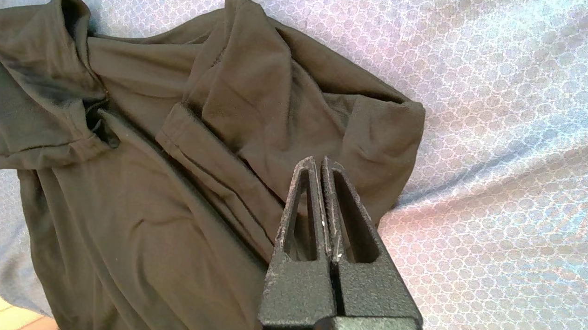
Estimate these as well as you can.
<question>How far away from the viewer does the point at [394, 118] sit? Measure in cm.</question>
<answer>17.5 cm.</answer>
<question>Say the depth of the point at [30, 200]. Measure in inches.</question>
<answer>13.6 in.</answer>
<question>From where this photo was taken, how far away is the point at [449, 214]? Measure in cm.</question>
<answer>19.5 cm.</answer>
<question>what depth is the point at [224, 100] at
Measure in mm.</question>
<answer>230 mm.</answer>
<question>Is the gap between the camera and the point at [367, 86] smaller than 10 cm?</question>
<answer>No.</answer>
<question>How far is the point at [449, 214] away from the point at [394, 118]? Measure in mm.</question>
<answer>77 mm.</answer>
